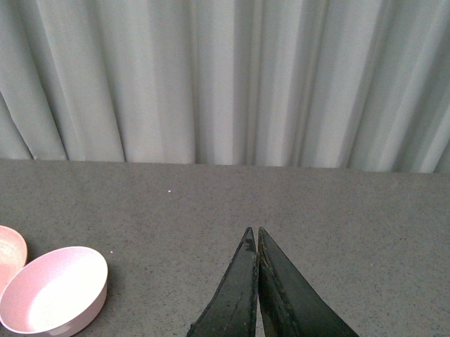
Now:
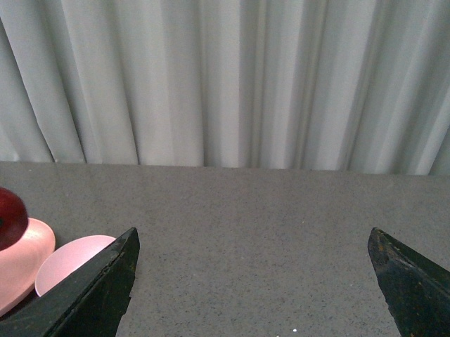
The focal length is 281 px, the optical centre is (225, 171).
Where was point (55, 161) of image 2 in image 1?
[34, 157]
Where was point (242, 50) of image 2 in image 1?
[237, 38]
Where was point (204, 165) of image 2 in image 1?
[196, 162]
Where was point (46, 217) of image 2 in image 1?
[20, 223]
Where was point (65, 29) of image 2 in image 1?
[36, 10]
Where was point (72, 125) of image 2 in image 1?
[50, 119]
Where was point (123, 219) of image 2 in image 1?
[106, 224]
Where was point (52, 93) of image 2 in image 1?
[26, 84]
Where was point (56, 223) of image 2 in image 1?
[31, 230]
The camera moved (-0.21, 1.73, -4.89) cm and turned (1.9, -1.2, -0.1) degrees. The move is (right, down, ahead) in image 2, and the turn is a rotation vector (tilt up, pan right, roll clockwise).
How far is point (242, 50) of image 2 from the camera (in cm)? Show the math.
Match in image 1: (237, 38)
Lens distortion: small
With the camera's turn undone = (237, 38) rotated by (-1.9, 1.2, 0.1) degrees = (243, 49)
Shift in x = 243 − 242 = 1 px, too small to triangulate
Depth by eye ≈ 59.0 cm
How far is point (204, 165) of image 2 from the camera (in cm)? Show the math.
Match in image 1: (196, 162)
Lens distortion: small
With the camera's turn undone = (196, 162) rotated by (-1.9, 1.2, 0.1) degrees = (202, 171)
Shift in y = 171 − 165 = 6 px, too small to triangulate
Depth by eye ≈ 76.5 cm
